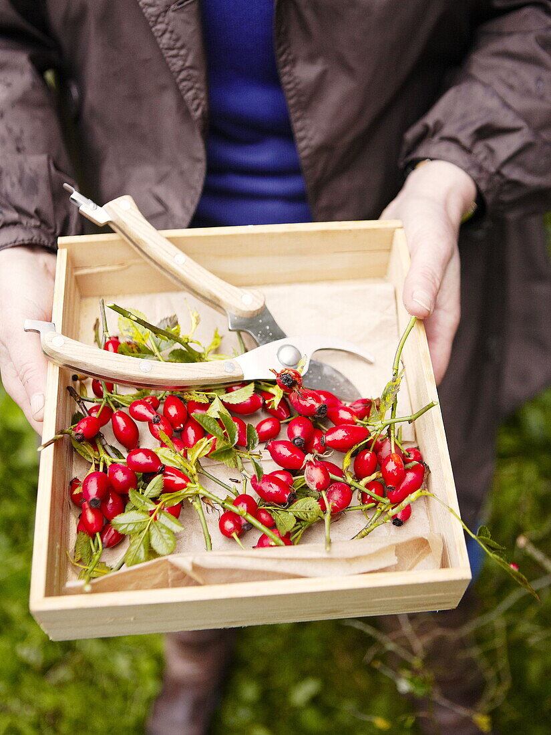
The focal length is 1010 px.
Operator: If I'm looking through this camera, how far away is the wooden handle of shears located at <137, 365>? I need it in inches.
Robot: I'd estimate 25.3 in.
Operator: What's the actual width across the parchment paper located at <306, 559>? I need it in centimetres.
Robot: About 24.7 cm across.
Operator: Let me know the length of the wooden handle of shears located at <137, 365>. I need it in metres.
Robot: Maybe 0.128 m.
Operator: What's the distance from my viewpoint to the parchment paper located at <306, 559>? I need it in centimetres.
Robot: Approximately 60.4 cm.
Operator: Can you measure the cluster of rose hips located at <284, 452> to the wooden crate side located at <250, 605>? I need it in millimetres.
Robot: Looks like 105 mm.
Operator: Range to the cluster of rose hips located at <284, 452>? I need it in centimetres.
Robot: Estimated at 65.2 cm.
